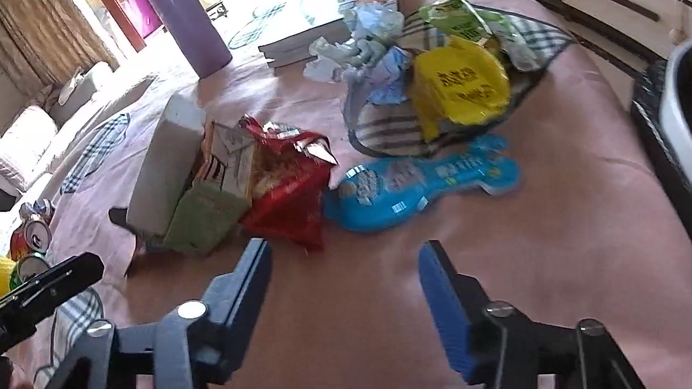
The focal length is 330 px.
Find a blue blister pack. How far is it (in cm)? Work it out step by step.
Pixel: (421, 183)
Edge pixels: (323, 212), (506, 155)
Apparent span = sqrt((506 - 323)**2 + (212 - 155)**2) = 192 px
Physical span ~ 10.5 cm
Depth = focal length * physical span / apparent span = 330 * 10.5 / 192 = 18.0 cm
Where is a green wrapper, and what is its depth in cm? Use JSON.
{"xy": [457, 21], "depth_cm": 24.1}
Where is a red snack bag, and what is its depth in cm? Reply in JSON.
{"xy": [287, 189], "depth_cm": 16.4}
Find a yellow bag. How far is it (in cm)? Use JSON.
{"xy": [460, 87], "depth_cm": 16.8}
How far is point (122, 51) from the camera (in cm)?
211.5
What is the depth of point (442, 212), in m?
0.16
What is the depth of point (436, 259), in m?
0.10
